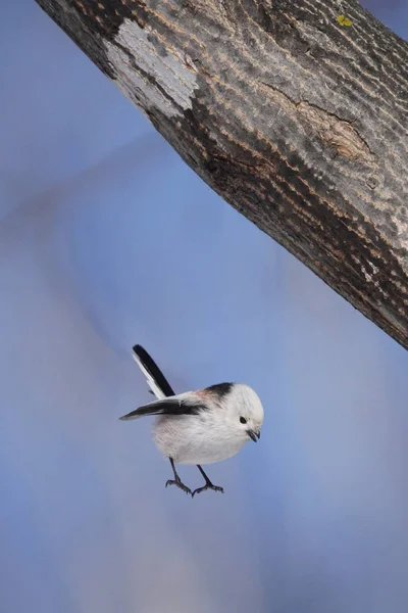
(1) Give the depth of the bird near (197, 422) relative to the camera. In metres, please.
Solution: 0.665
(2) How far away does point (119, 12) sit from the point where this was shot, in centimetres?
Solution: 59.0
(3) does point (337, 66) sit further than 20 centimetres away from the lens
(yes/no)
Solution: yes
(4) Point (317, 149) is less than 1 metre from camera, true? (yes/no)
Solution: yes
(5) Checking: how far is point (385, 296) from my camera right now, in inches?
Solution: 24.0
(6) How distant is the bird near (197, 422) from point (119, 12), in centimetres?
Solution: 25.1
